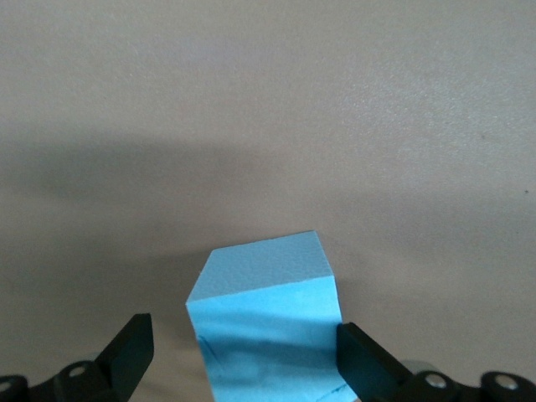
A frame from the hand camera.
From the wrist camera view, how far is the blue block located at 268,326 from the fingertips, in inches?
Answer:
1.4
